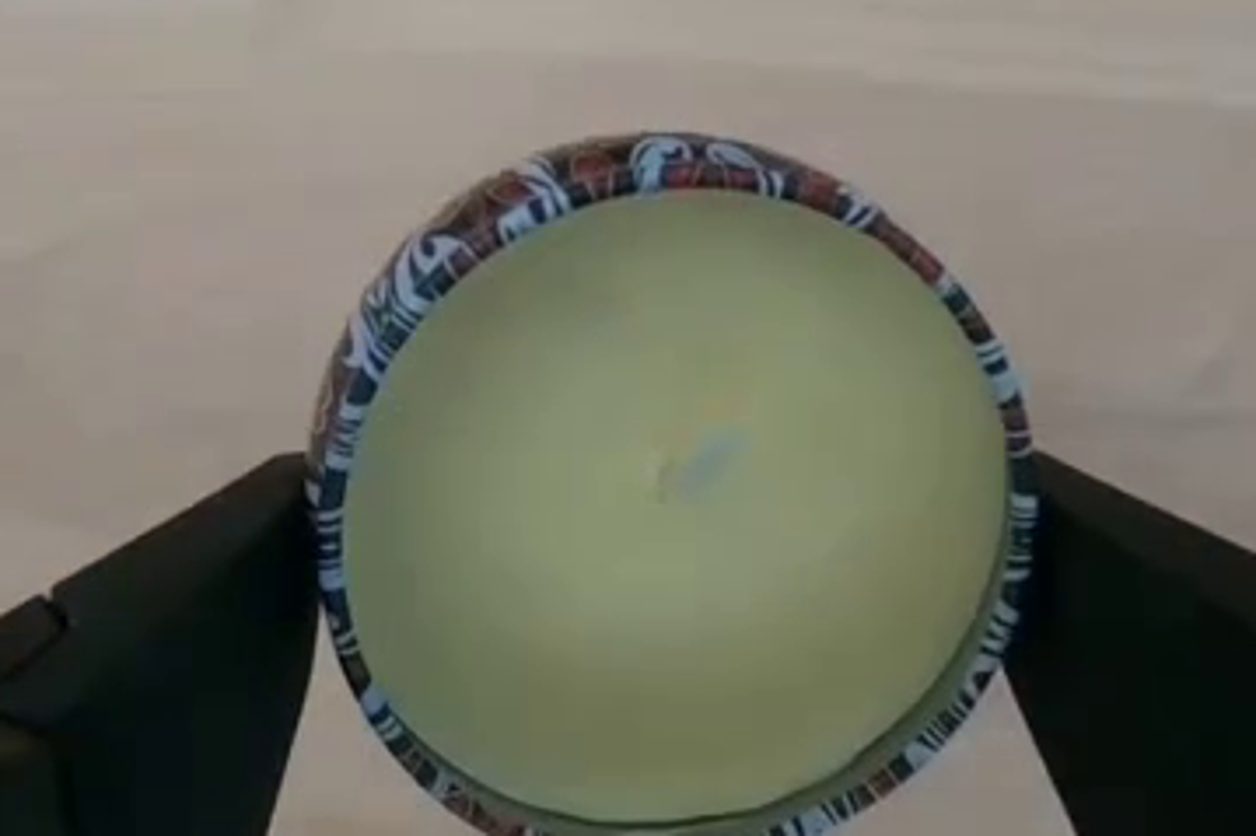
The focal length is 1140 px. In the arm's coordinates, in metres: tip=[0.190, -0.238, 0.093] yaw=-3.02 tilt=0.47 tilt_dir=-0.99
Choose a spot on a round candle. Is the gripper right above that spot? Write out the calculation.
Round candle: at (673, 529)
Where the gripper would land: (643, 497)
Error right in the image ≈ 0.004 m
Error up in the image ≈ -0.001 m
Image right, in the arm's axes = (cos(yaw), sin(yaw)) = (cos(-3.02), sin(-3.02)) = (-0.993, -0.121)
Image up, in the arm's axes = (-sin(yaw), cos(yaw)) = (0.121, -0.993)
Move = error right * image right + error up * image up = 0.004 * (-0.993, -0.121) + (-0.001) * (0.121, -0.993) = (-0.004, 0.001) m
Target = tip + move = (0.190, -0.238) + (-0.004, 0.001) = (0.186, -0.237) m
Length of the move = sqrt((-0.004)^2 + 0.001^2) = 0.004 m
Lined up (within 0.02 m)? 0.004 < 0.02, so yes
